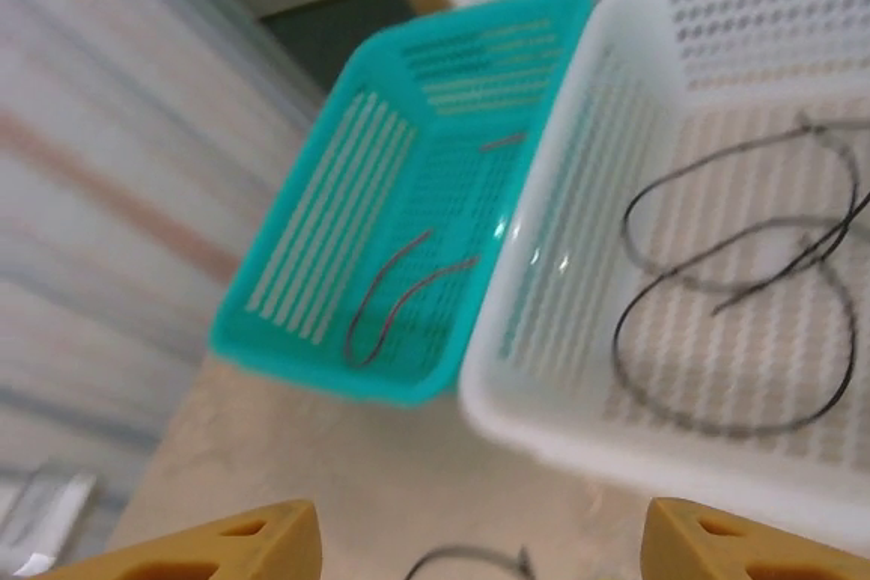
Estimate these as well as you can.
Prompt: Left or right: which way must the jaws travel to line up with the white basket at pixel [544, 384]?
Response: Right

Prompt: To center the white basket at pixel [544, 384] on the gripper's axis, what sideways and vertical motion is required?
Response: 3.8 centimetres to the right, 13.5 centimetres down

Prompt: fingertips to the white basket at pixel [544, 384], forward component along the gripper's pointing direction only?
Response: Approx. 24.4 centimetres

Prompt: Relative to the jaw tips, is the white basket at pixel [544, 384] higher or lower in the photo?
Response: Higher

